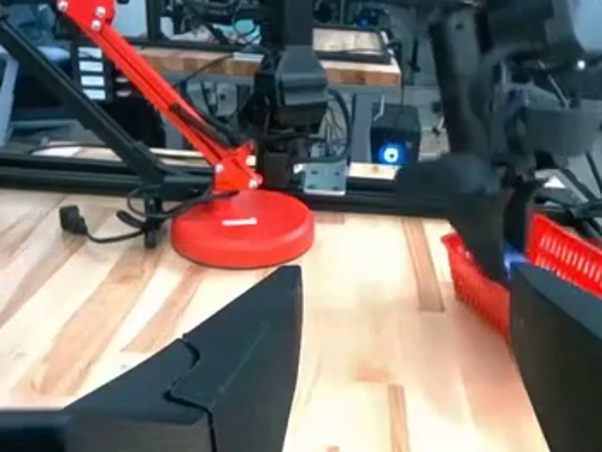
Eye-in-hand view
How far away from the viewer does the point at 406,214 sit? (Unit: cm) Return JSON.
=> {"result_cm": 67.4}
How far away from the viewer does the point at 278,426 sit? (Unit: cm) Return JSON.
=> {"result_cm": 9.0}
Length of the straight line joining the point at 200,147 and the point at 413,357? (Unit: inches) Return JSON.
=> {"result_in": 11.9}
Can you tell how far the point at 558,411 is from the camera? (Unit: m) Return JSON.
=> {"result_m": 0.083}
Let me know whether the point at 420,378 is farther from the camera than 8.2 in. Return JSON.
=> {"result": true}
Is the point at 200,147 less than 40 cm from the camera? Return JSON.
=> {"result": false}
